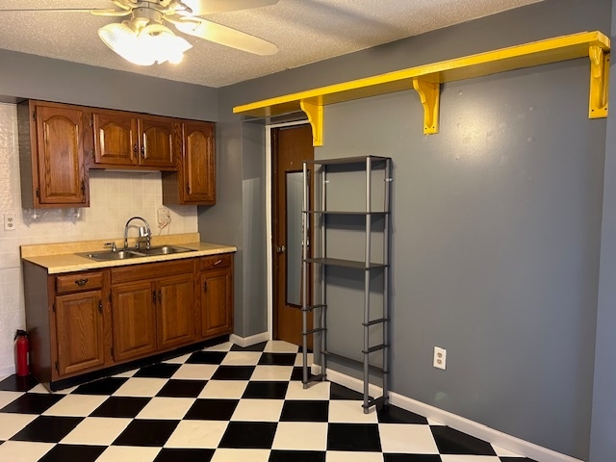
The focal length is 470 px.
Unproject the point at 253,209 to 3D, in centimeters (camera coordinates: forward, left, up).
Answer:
(408, 47, 19)

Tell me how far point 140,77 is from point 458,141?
249 centimetres

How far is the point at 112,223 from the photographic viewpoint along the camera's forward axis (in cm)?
390

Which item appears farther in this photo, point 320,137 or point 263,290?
point 263,290

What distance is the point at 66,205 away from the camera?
11.0ft

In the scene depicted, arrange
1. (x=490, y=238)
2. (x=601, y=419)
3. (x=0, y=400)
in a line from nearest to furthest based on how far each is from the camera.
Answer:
(x=601, y=419), (x=490, y=238), (x=0, y=400)

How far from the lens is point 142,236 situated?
3984 mm

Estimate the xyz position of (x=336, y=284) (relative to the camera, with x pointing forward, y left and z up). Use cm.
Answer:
(329, -20, -37)

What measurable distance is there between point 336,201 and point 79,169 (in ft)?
6.09

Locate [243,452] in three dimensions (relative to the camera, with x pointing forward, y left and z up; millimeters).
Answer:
(2430, 331, -1146)

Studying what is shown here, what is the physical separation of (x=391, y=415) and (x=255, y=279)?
1.77 m

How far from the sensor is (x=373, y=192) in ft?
9.85

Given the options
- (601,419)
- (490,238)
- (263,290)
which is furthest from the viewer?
(263,290)

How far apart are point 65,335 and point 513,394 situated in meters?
2.76

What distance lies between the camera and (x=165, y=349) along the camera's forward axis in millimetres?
3664

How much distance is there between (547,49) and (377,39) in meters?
1.13

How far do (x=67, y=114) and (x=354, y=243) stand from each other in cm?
220

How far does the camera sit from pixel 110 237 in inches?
153

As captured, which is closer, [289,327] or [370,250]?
[370,250]

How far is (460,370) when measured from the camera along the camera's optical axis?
264 cm

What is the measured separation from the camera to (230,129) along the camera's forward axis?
160 inches

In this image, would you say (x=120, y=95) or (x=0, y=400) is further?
(x=120, y=95)

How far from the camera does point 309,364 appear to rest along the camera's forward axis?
12.0ft
